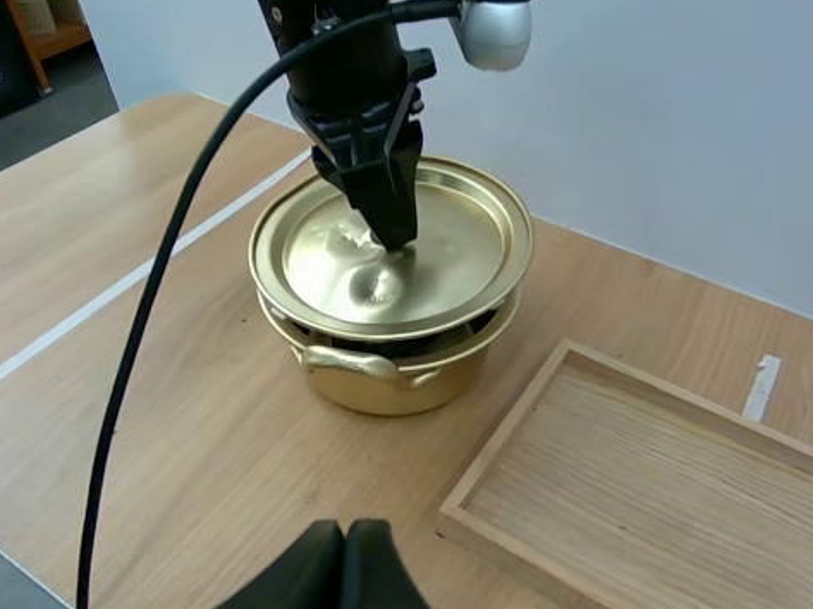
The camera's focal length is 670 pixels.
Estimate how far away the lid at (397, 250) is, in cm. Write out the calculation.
Actual size ≈ 16.9 cm
Edges: (252, 276), (530, 228)
Size in the image = √((530 − 252)² + (276 − 228)²) = 282 px
Depth = focal length × actual size / size in the image = 670 × 16.9 / 282 = 40.2 cm
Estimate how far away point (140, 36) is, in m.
0.71
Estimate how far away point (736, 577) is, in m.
0.35
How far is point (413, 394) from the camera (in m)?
0.40
